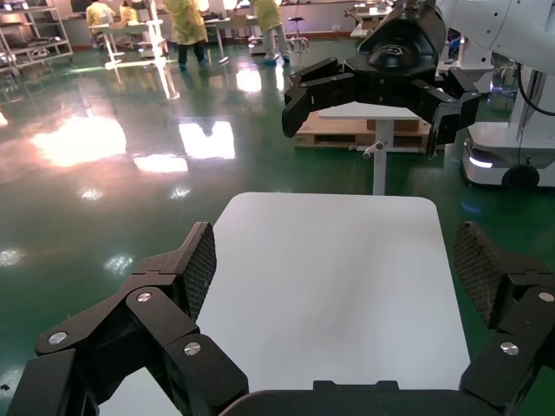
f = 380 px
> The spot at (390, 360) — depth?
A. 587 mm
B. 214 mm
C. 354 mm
A.
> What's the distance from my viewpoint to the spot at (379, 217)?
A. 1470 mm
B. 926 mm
B.
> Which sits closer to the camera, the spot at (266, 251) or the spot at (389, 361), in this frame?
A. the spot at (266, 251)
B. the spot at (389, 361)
B.
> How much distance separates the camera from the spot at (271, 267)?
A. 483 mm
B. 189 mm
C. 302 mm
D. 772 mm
D.
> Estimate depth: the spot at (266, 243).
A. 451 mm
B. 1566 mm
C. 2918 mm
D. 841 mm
D.
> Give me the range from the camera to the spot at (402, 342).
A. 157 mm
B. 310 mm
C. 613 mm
C.
